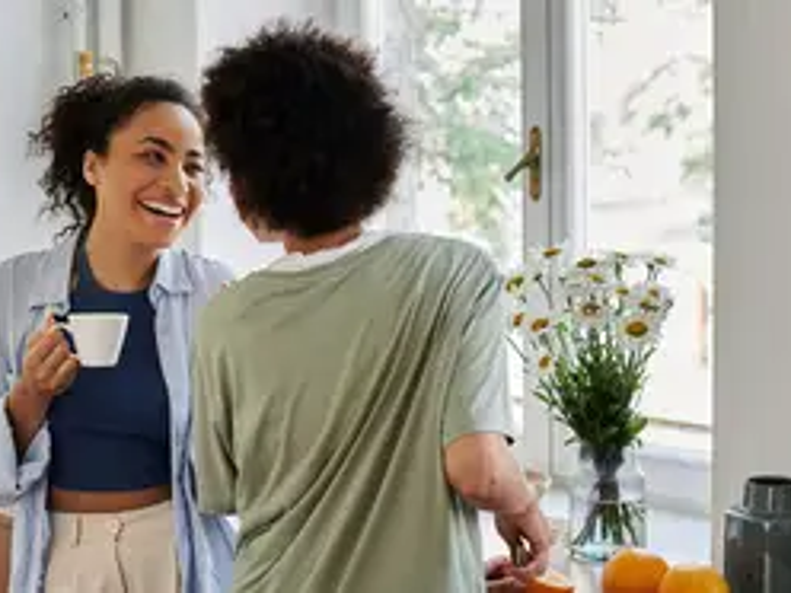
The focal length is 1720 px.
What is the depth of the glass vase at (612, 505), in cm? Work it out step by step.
Endpoints: (600, 452), (600, 564)
Real size ≈ 14.5 cm
Size in the image = 564 - 452 = 112 px
Distance = focal length * real size / size in the image = 1720 * 14.5 / 112 = 222.7 cm
